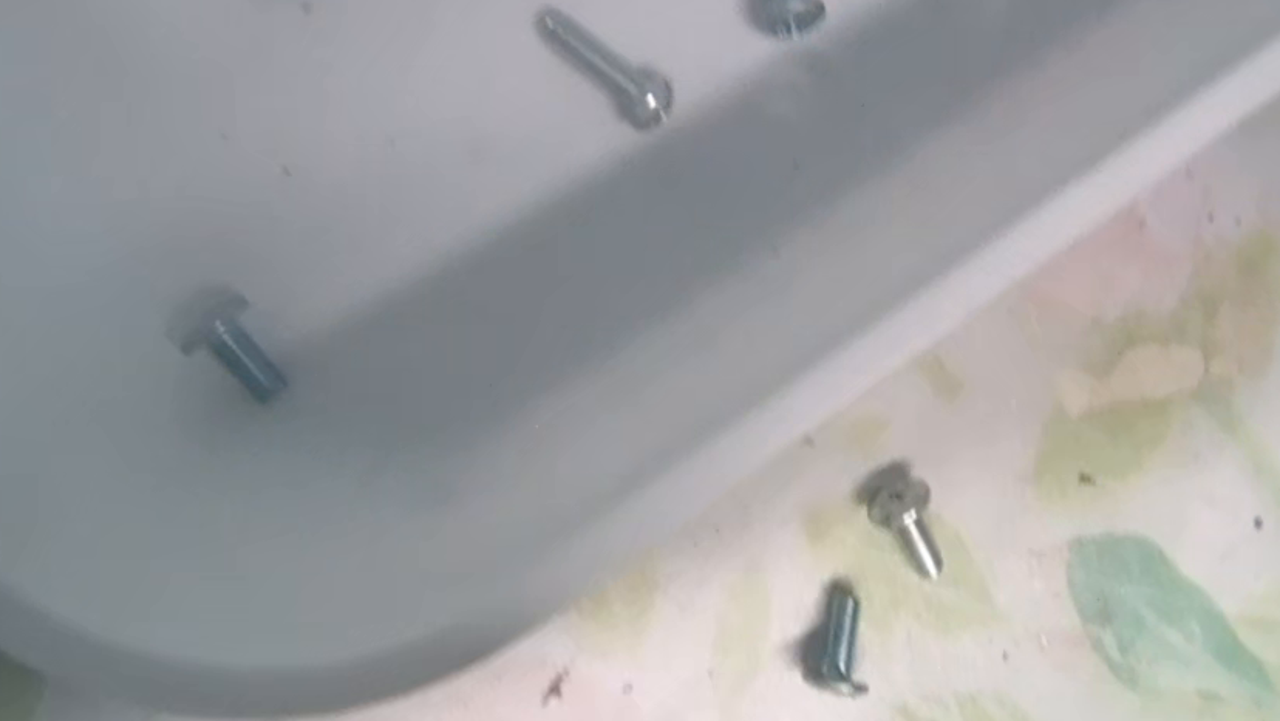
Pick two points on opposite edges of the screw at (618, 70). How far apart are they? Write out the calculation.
True size: about 2.5 cm
Edges: (557, 9), (665, 118)
Size in the image = sqrt((665 - 557)^2 + (118 - 9)^2) = 153 px
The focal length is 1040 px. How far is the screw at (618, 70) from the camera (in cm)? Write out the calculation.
Depth = focal length * true size / size in the image = 1040 * 2.5 / 153 = 17.0 cm
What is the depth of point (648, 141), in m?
0.179
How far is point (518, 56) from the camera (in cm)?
17.6
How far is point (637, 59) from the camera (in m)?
0.179
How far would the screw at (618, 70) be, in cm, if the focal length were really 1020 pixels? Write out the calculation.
Depth = focal length * true size / size in the image = 1020 * 2.5 / 153 = 16.7 cm
